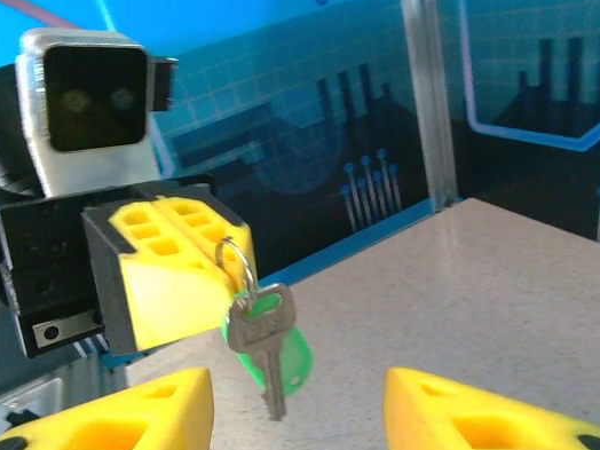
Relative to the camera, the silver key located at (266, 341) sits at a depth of 14 centimetres.
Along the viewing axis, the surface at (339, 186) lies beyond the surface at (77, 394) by 19 centimetres.
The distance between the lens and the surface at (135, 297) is 14 centimetres.
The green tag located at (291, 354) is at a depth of 14 centimetres.
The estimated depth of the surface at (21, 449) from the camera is 6 centimetres.
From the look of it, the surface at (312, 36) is 74 centimetres from the camera.
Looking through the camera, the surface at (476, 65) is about 76 centimetres away.
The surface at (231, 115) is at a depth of 72 centimetres.
